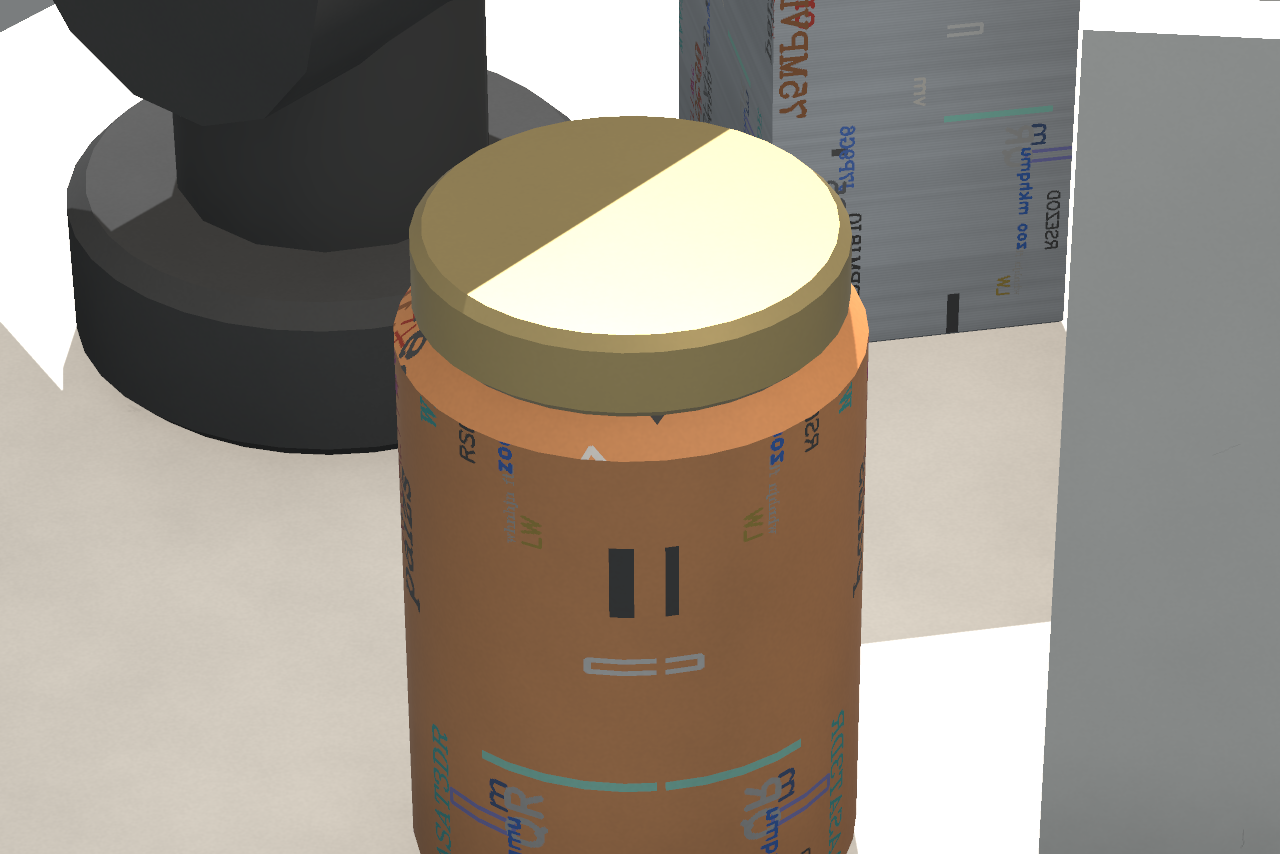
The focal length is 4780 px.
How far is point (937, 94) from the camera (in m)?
0.926
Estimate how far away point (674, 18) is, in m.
1.067
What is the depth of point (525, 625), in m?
0.759
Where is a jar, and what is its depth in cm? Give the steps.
Position in the image: (632, 497)
Opposite edges: (400, 485), (864, 485)
Size in the image = 864 - 400 = 464 px
True size ≈ 7.5 cm
Depth = focal length * true size / size in the image = 4780 * 7.5 / 464 = 77.3 cm
